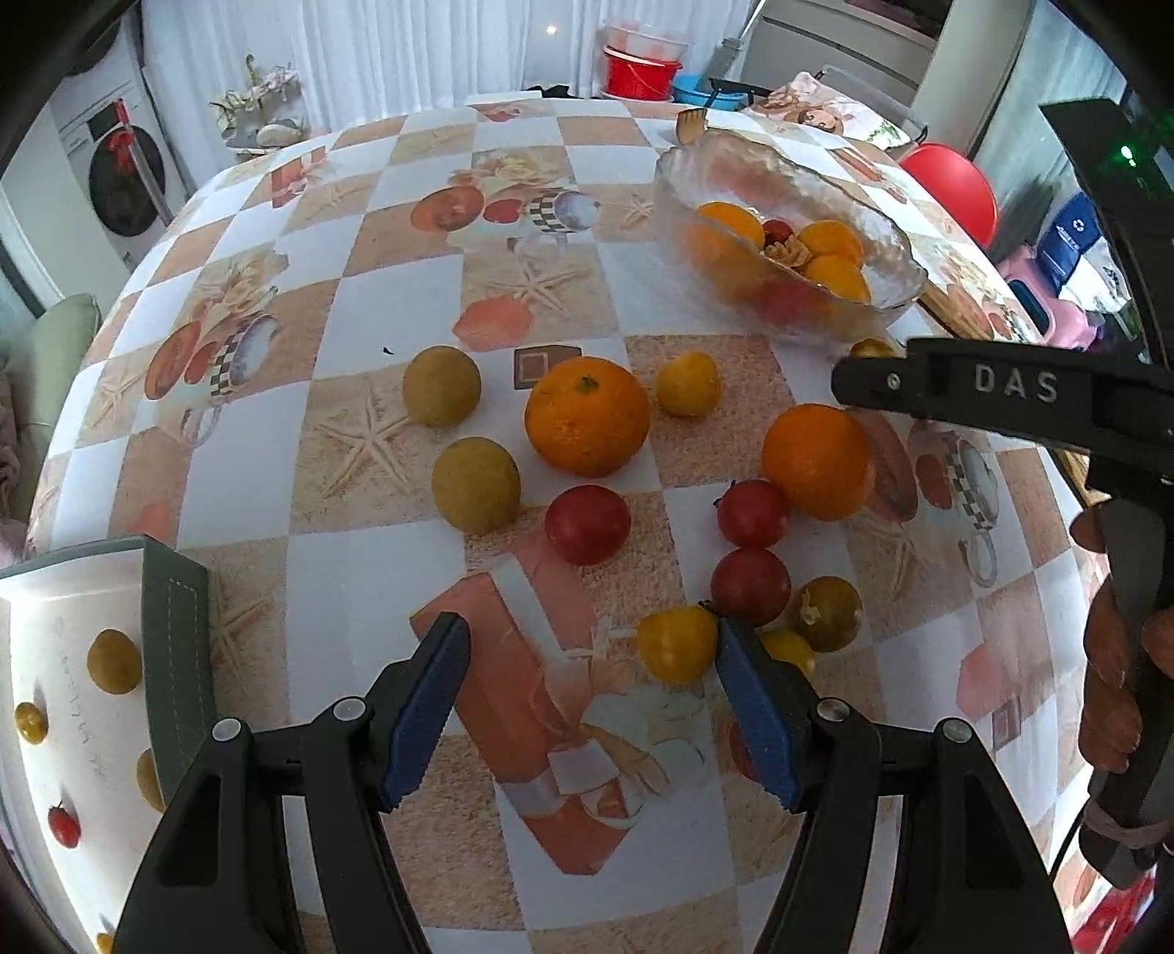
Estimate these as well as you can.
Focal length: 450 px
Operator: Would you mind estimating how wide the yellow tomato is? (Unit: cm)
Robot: About 2.1 cm
